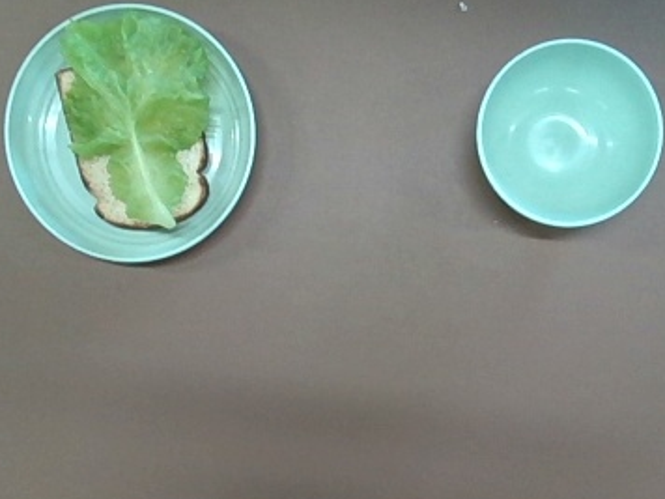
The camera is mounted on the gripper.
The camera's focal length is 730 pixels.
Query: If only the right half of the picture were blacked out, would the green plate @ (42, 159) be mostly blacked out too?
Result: no
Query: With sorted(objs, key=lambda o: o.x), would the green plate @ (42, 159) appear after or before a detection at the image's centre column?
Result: before
